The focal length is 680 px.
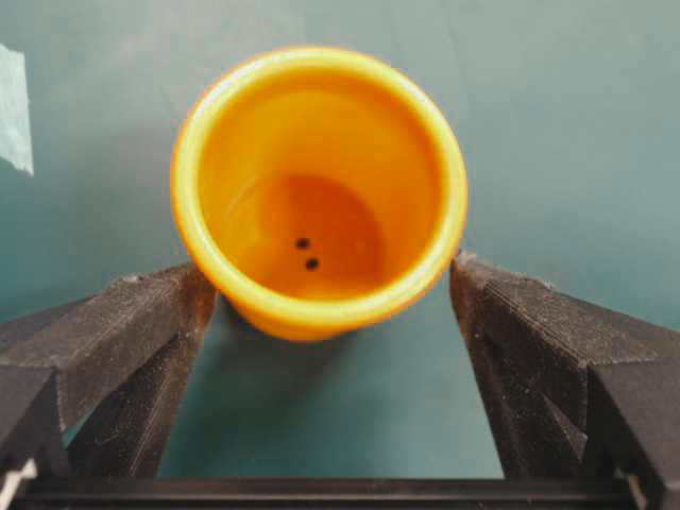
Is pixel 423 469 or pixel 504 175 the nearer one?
pixel 423 469

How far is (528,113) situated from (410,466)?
0.115 metres

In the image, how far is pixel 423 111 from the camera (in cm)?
14.0

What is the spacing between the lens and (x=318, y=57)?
0.140 metres

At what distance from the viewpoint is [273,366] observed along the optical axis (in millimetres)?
184

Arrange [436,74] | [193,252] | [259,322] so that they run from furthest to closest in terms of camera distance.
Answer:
[436,74] → [259,322] → [193,252]

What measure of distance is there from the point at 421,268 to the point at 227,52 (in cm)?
11.0

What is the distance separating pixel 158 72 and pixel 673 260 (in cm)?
16.7

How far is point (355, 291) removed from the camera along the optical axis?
0.589 ft

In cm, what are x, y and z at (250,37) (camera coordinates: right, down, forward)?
(-2.4, -6.6, 21.0)

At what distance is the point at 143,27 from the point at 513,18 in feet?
0.390

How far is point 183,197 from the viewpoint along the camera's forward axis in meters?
0.129

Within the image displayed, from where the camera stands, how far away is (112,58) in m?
0.203

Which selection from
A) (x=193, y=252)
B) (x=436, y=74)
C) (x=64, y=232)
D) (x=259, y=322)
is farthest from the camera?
(x=436, y=74)

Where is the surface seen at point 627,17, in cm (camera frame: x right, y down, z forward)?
(10.2, -7.9, 22.8)

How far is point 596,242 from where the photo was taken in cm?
20.5

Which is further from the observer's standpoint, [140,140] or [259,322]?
[140,140]

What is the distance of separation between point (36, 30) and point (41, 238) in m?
0.066

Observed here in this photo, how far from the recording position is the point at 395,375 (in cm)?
18.7

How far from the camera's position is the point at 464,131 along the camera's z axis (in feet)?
0.688

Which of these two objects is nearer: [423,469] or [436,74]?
[423,469]

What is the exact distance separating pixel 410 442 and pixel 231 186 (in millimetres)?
84

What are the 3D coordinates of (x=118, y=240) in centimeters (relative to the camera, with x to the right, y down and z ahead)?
(-5.8, -0.3, 18.9)
